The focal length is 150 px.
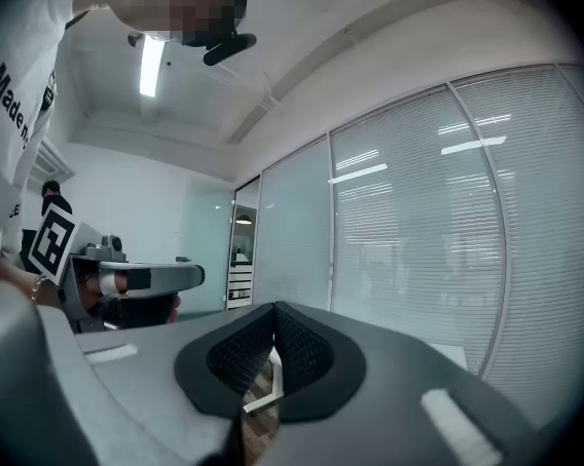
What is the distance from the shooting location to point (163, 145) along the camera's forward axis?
2.434 metres

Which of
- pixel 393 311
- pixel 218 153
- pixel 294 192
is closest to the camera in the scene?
pixel 393 311

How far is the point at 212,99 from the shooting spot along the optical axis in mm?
2230

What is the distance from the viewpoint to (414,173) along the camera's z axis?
3.288 ft

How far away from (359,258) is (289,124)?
2.250 meters

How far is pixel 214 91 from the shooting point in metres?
2.091

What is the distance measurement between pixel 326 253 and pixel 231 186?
2889 mm

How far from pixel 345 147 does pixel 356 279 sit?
4.303 feet

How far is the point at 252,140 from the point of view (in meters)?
3.070

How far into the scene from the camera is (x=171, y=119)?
2.413 m

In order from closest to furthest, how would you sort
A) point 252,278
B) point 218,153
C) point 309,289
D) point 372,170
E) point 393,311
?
1. point 393,311
2. point 372,170
3. point 309,289
4. point 252,278
5. point 218,153

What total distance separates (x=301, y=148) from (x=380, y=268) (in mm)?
1733

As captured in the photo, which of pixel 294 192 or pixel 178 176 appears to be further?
pixel 178 176

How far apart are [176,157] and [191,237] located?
5.914 feet

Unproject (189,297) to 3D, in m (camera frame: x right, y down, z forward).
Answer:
(-2.058, 1.330, 2.649)

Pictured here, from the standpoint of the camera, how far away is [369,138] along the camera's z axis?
4.220 feet

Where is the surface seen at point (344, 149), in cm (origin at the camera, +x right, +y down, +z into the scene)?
(56.6, -87.3, 148.0)

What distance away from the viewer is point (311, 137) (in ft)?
6.052

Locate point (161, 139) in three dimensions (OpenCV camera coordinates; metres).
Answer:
(-2.806, -2.072, 2.400)

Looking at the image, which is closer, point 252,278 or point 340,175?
point 340,175

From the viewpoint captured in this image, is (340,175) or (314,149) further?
(314,149)

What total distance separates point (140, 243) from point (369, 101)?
406.0 cm

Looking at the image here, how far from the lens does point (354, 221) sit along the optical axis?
4.421 feet
